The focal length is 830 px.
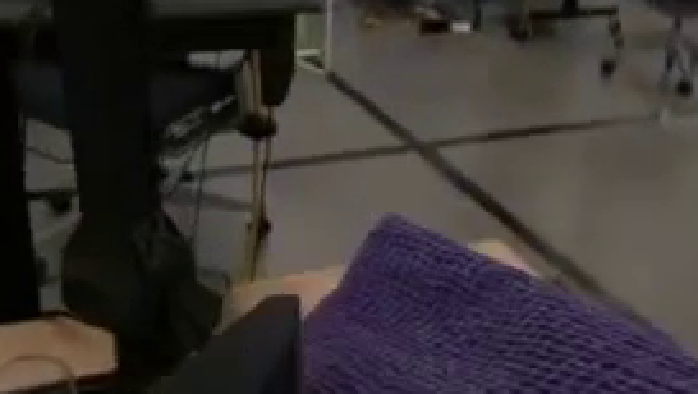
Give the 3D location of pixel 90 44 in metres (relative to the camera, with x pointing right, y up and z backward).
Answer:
(-0.142, 0.084, -0.453)

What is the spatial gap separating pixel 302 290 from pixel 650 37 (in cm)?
414.1

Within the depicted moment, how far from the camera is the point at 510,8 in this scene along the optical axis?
4.607 m

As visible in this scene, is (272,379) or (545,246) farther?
(545,246)

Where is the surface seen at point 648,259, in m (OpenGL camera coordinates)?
(0.881, -0.184, -2.465)

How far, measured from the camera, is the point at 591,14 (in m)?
4.544

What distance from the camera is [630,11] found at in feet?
15.135

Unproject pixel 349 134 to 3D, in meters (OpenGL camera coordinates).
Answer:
(-0.001, 0.238, -3.149)

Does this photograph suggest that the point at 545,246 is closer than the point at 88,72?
No

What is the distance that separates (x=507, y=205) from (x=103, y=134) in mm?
2324

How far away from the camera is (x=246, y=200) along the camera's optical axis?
252.3cm

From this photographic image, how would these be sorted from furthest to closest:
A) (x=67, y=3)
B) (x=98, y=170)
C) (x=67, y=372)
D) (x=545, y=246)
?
1. (x=545, y=246)
2. (x=67, y=372)
3. (x=98, y=170)
4. (x=67, y=3)

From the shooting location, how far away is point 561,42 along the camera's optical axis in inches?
170.81

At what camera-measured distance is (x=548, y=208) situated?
8.890 feet

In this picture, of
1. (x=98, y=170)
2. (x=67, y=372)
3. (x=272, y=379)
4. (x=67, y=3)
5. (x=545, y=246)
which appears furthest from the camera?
(x=545, y=246)

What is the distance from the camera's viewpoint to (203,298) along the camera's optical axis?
0.563 metres

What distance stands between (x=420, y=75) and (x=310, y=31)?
25.95 inches

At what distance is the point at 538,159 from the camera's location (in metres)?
3.046

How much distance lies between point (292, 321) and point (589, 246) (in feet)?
8.280

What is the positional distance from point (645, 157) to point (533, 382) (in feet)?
10.550

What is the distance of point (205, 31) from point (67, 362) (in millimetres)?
394

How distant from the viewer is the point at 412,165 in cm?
295.3
